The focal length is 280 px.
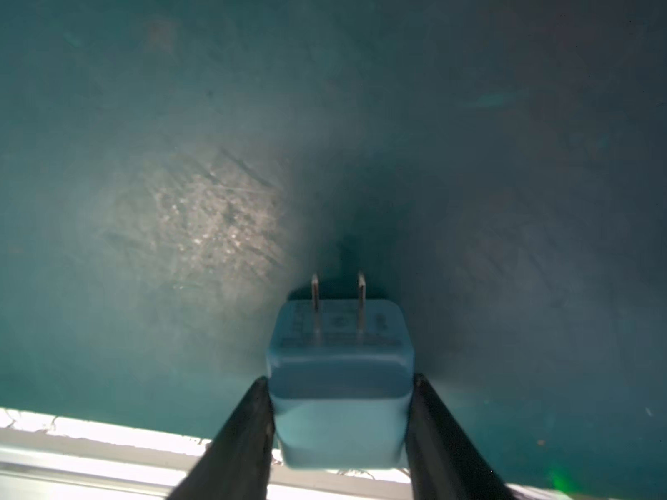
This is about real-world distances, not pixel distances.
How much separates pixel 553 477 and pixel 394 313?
11.7cm

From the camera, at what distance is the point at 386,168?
0.276 feet

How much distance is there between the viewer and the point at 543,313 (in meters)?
0.10

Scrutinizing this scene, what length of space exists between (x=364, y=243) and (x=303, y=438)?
0.191ft

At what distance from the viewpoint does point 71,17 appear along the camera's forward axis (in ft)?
0.23

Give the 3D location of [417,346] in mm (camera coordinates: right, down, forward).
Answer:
(31, 33, 106)

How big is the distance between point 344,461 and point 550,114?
4.42 inches

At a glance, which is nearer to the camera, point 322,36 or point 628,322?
point 322,36

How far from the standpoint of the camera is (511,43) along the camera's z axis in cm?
7.3

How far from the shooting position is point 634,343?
10.6 centimetres

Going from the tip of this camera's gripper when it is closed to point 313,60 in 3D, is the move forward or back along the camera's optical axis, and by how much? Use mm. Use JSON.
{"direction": "back", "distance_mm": 21}

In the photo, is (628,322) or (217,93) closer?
(217,93)

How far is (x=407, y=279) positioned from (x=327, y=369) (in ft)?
0.13

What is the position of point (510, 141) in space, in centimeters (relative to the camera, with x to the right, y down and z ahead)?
(5.1, -2.9, 8.2)

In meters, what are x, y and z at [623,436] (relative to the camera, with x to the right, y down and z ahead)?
(0.122, 0.073, 0.122)

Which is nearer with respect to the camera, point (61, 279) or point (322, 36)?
point (322, 36)

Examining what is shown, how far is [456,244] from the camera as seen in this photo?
0.303 ft

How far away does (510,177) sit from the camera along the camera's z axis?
0.09 metres

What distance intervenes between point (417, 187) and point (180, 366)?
0.350ft

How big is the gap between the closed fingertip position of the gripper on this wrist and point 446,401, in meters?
0.05

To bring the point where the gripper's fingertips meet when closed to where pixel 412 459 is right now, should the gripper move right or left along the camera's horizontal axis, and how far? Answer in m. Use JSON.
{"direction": "right", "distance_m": 0.022}

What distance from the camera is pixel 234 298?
0.324ft

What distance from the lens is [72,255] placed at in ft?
0.30

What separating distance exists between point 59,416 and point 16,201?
0.285 feet

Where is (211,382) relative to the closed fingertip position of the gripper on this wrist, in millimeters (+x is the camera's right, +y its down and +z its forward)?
(-51, 0, 16)
